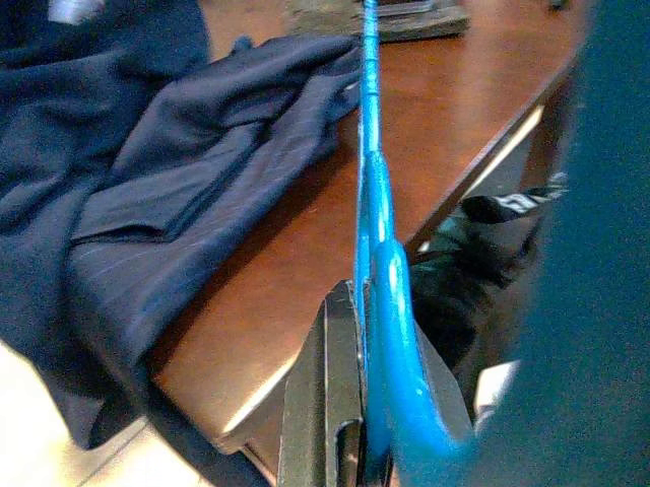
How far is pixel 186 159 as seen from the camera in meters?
0.261

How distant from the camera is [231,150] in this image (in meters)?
0.250

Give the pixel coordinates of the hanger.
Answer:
(371, 192)

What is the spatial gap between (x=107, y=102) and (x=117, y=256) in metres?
0.116

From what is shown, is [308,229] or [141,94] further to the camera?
[141,94]

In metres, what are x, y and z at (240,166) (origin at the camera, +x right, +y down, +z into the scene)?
(-0.051, -0.043, 0.247)

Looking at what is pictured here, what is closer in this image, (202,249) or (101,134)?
(202,249)

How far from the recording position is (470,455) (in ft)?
0.138

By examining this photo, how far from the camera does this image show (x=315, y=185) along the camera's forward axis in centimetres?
25.4

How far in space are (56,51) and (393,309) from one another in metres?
0.297

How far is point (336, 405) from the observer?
0.212ft

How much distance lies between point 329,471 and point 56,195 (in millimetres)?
251

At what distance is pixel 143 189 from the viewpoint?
0.238 m

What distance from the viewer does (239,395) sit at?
167mm

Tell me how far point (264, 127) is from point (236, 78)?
34 mm

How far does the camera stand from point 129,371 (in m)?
0.179

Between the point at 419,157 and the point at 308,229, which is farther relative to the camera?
the point at 419,157

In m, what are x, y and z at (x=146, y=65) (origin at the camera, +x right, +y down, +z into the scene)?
(-0.123, -0.118, 0.282)
